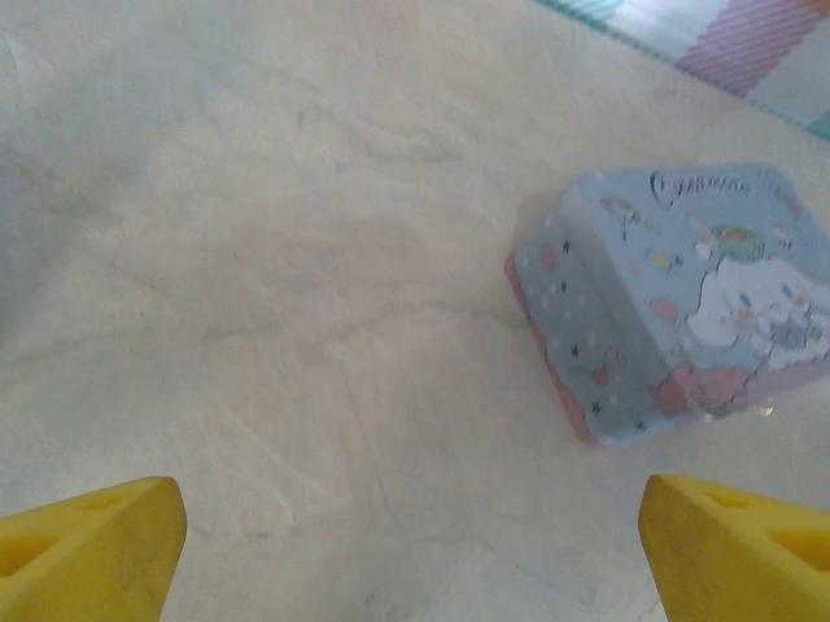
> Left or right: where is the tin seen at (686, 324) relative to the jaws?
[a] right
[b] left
a
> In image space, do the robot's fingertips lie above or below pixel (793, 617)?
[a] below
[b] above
b
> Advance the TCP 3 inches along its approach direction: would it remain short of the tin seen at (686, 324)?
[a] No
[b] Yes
b
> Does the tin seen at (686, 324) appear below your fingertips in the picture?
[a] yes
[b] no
b
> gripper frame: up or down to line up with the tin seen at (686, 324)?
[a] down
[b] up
a
